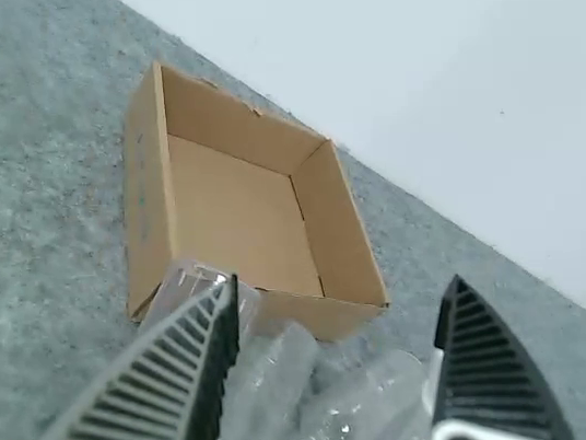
(1) Determine whether the point at 65,74 or the point at 12,317 is closer to the camera.
[a] the point at 65,74
[b] the point at 12,317
Solution: [b] the point at 12,317
(2) Give the depth of the point at 45,209 relative to the camera.
[a] 44.7 cm
[b] 24.1 cm
Solution: [b] 24.1 cm
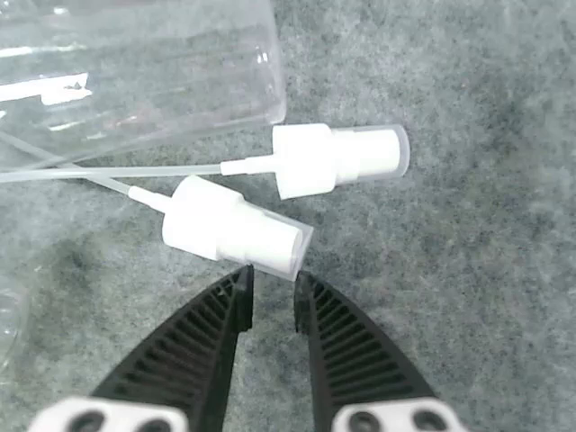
(3) Give the depth of the point at 409,112 relative to the camera.
[a] 15.2 cm
[b] 28.9 cm
Solution: [a] 15.2 cm
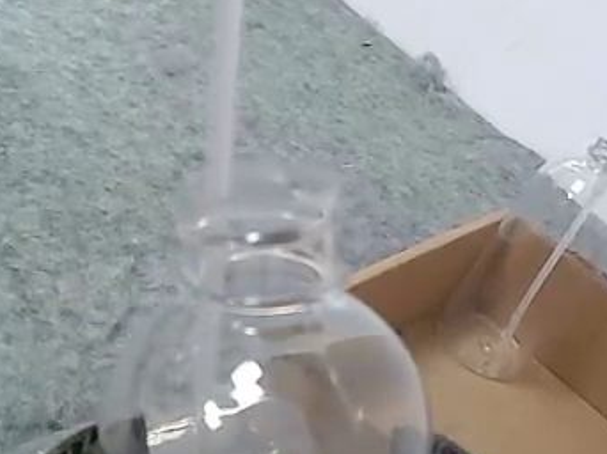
(4) Give the depth of the point at 535,258 relative to the camera.
[a] 61.3 cm
[b] 33.1 cm
Solution: [b] 33.1 cm
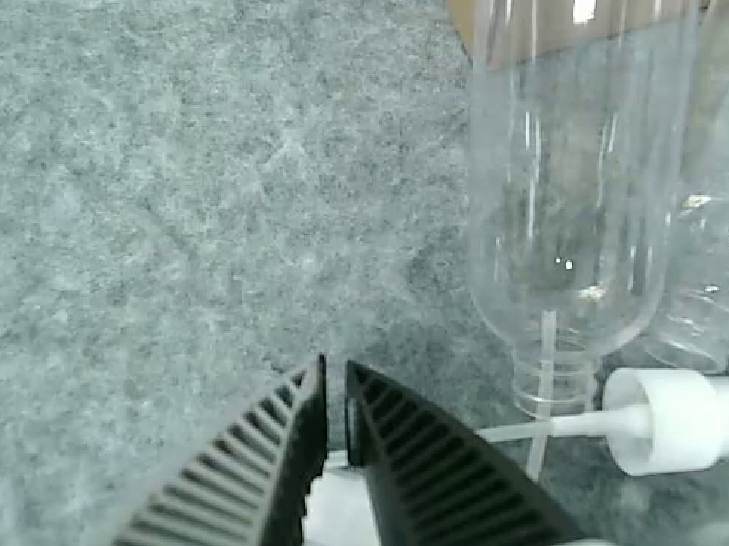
(5) Give the depth of the point at 285,120 relative to the camera.
[a] 9.1 cm
[b] 30.7 cm
[c] 16.8 cm
[d] 56.4 cm
Solution: [c] 16.8 cm
